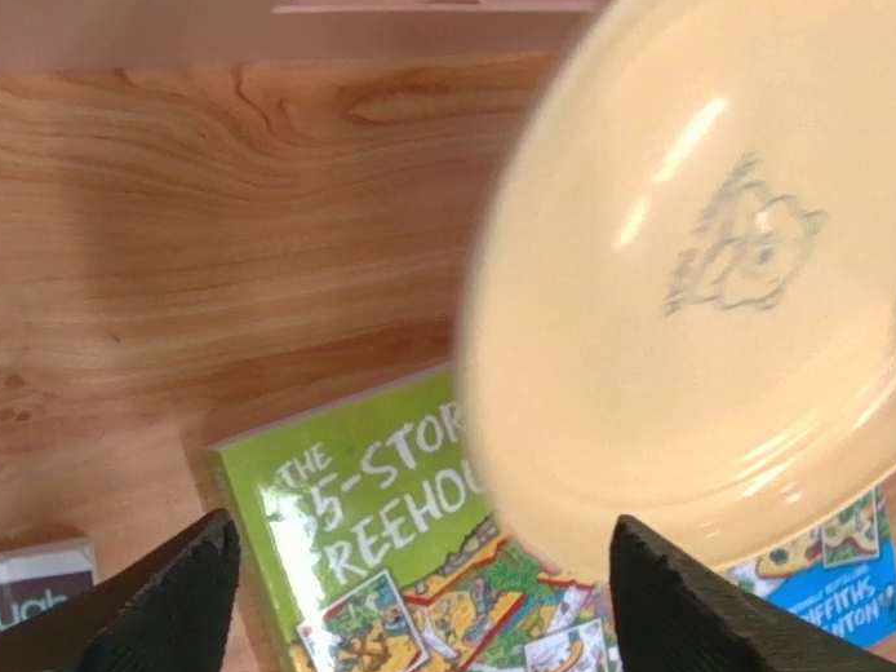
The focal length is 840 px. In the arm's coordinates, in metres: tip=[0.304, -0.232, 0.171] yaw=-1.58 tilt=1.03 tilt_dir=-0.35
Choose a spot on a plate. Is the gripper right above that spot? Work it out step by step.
Plate: pixel (753, 244)
Where the gripper would land: (200, 508)
Gap right in the image ≈ 0.101 m
Gap up in the image ≈ 0.070 m
Image right, in the arm's axes = (cos(yaw), sin(yaw)) = (cos(-1.58), sin(-1.58)) = (-0.009, -1.000)
Image up, in the arm's axes = (-sin(yaw), cos(yaw)) = (1.000, -0.009)
Move = gap right × image right + gap up × image up = 0.101 × (-0.009, -1.000) + 0.070 × (1.000, -0.009) = (0.069, -0.102) m
Target = tip + move = (0.304, -0.232) + (0.069, -0.102) = (0.373, -0.334) m
Length of the move = √(0.069² + (-0.102)²) = 0.123 m
Lined up (within 0.02 m)? 0.123 ≥ 0.02, so no
